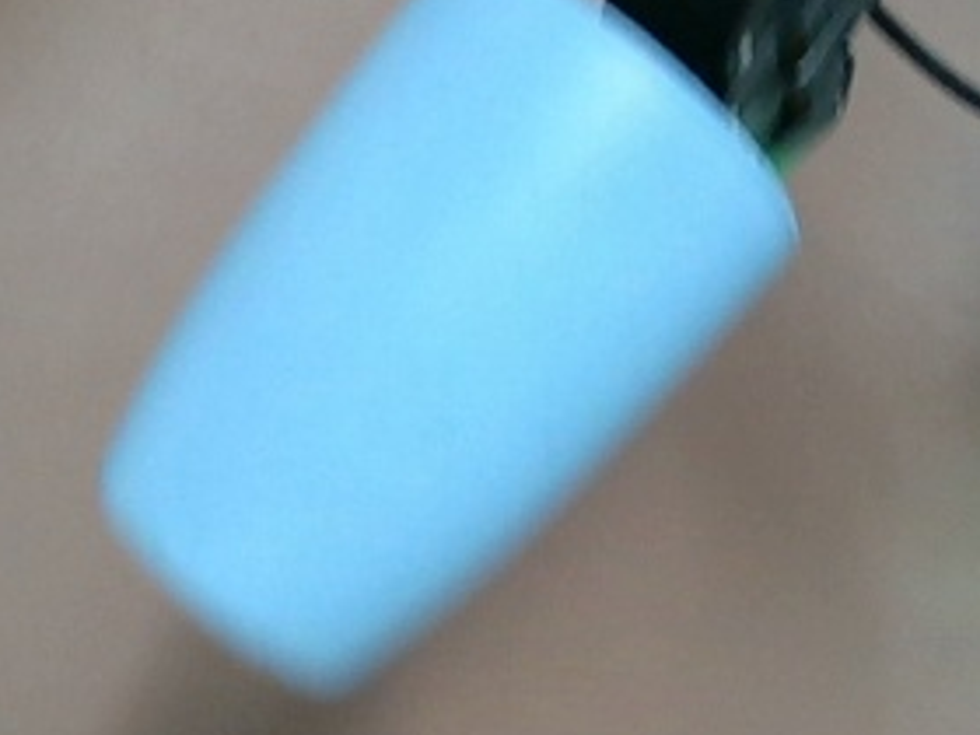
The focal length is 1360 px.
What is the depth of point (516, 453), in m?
0.243
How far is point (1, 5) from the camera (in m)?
0.688
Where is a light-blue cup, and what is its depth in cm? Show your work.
Position in the image: (516, 229)
Opposite edges: (179, 596), (666, 55)
Size in the image = √((666 − 179)² + (596 − 55)²) = 728 px
Actual size ≈ 13.2 cm
Distance = focal length × actual size / size in the image = 1360 × 13.2 / 728 = 24.7 cm
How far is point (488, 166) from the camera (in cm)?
23.4
